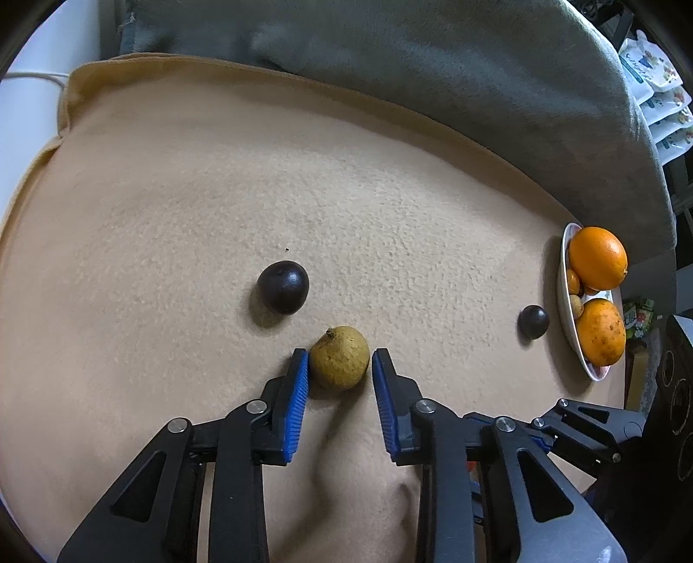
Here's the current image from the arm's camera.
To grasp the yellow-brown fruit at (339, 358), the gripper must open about 1.2 inches.
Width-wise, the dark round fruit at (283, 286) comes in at 0.9 inches.
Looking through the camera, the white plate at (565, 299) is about 6.9 inches away.
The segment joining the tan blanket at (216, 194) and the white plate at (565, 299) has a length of 11.1 inches.
